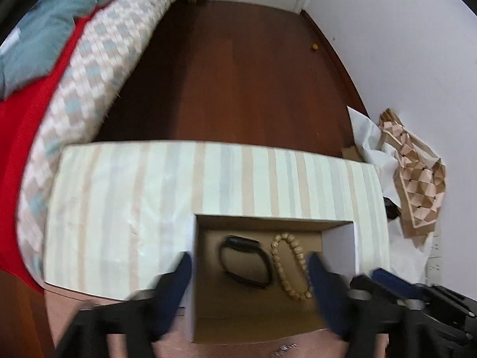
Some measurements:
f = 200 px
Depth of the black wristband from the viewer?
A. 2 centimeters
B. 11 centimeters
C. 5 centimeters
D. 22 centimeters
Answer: D.
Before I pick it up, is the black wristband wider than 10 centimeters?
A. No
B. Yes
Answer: A.
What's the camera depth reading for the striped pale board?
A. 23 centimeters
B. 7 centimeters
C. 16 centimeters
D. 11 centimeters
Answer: A.
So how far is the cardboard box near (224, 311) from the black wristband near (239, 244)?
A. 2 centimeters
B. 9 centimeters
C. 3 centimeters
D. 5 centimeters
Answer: B.
